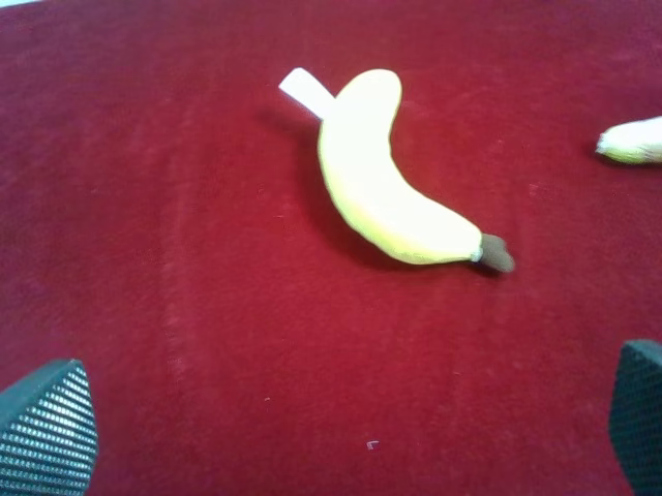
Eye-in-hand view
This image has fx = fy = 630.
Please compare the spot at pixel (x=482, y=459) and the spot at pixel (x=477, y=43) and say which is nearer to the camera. The spot at pixel (x=482, y=459).
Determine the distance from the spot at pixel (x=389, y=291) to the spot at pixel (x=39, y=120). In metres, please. 0.312 m.
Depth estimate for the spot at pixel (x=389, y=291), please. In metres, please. 0.409 m.
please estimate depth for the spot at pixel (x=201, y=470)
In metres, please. 0.347 m.
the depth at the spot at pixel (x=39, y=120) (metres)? 0.503 m.
